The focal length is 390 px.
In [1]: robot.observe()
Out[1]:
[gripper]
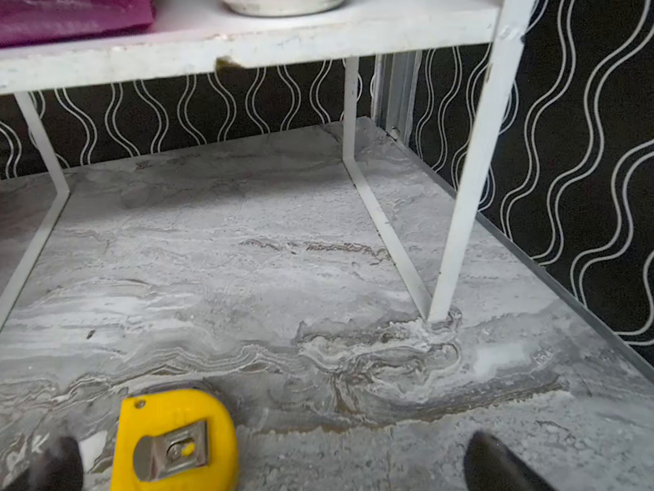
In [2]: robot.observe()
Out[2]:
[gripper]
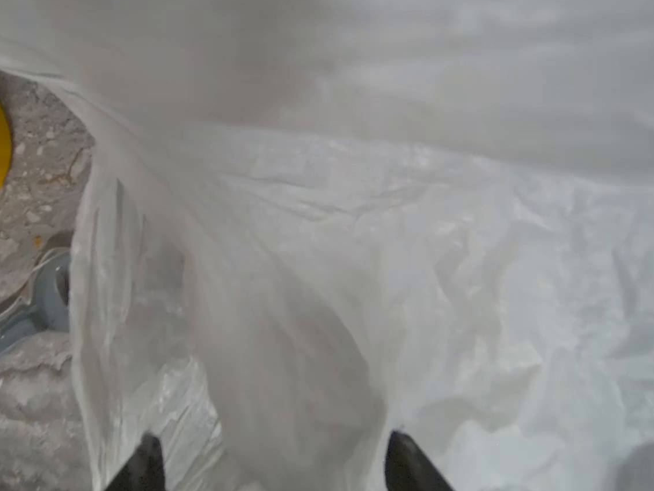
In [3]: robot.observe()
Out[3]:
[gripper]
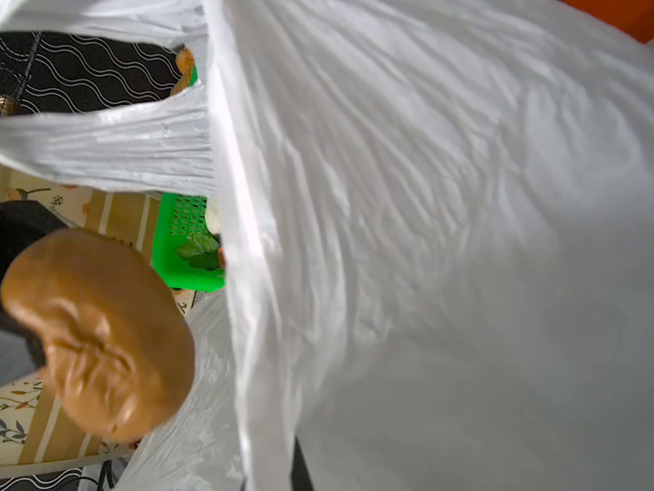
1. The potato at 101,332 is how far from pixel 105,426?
3 centimetres or so.
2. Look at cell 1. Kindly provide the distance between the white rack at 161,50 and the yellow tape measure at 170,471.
Straight line: 16 centimetres.
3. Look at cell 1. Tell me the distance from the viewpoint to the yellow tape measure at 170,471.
The camera is 16 centimetres from the yellow tape measure at 170,471.
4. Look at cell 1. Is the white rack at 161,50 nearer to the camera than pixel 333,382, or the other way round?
The white rack at 161,50 is nearer.
